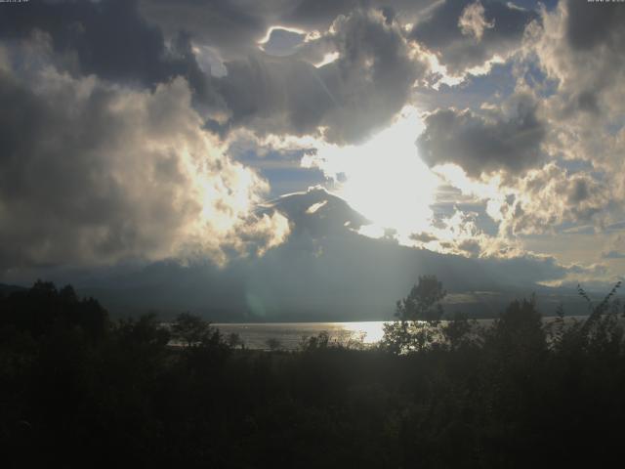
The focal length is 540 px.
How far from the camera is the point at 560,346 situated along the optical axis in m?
15.8

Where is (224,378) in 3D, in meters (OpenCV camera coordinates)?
(-8.43, 13.75, 51.66)

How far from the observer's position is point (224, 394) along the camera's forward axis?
49250 mm

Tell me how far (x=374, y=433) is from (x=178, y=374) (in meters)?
15.8

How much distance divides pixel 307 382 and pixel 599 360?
136 feet

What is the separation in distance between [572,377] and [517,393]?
1.68 m

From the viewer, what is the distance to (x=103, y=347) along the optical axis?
81.2 ft

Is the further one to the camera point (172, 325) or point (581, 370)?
point (172, 325)

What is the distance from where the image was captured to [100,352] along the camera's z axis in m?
24.0

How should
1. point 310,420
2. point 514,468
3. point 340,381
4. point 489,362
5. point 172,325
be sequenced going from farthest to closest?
point 172,325 > point 340,381 > point 310,420 > point 489,362 > point 514,468

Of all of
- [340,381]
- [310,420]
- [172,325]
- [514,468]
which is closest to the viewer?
[514,468]

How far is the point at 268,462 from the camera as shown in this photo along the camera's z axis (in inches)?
763

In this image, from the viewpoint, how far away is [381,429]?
1952 cm

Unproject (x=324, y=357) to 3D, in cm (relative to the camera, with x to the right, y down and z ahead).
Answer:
(133, 1339, 5912)

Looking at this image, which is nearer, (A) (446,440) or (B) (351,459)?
(A) (446,440)

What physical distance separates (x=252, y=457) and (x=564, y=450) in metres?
10.5

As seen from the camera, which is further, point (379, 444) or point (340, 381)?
point (340, 381)

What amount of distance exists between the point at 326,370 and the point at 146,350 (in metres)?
35.7

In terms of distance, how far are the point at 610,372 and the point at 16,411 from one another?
2035 cm

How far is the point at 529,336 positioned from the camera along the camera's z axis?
1620 centimetres

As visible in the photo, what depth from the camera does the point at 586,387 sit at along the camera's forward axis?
1420 cm

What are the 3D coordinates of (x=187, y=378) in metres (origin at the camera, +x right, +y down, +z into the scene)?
(-7.86, 9.10, 34.19)

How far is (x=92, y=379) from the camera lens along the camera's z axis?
20.0 metres
